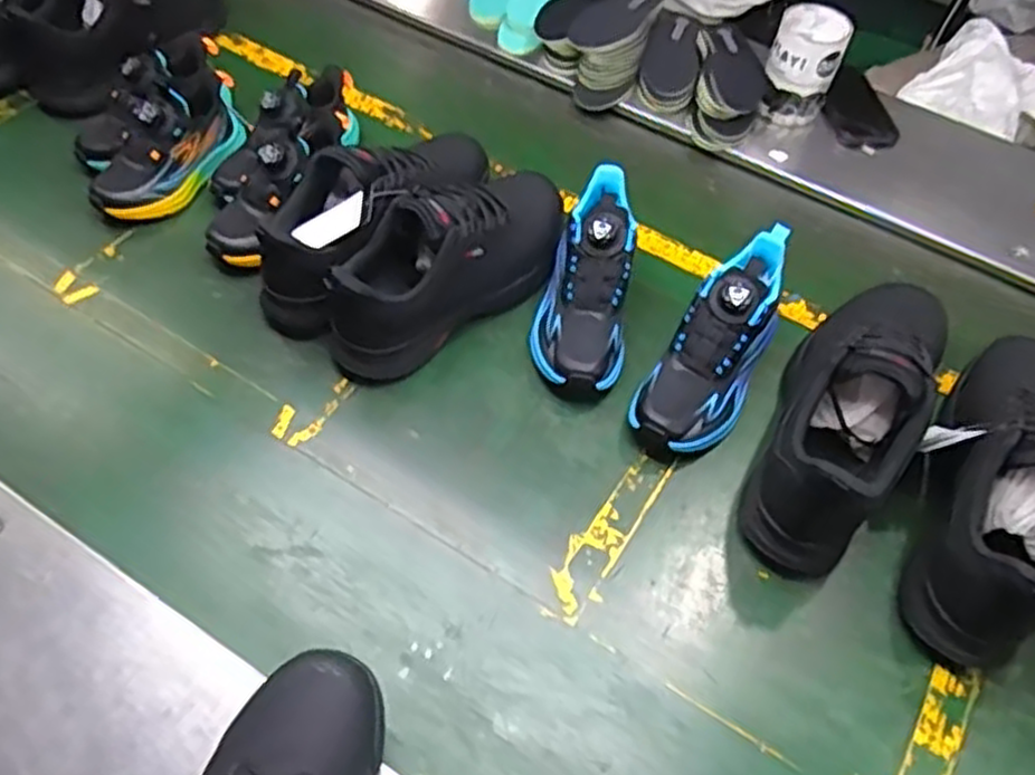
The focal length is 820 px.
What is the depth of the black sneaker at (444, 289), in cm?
82.8
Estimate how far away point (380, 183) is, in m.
0.787
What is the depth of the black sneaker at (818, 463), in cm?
74.2
